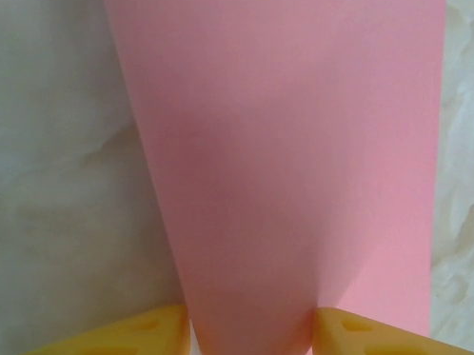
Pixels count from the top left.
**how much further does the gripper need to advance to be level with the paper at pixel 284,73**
1.2 centimetres in the pointing direction.

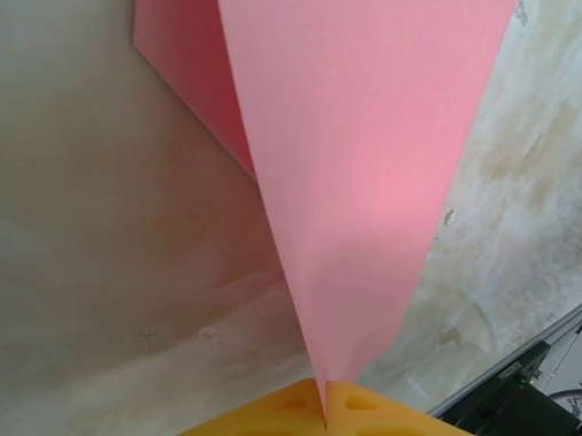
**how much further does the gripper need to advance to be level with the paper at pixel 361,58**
2.4 centimetres in the pointing direction.

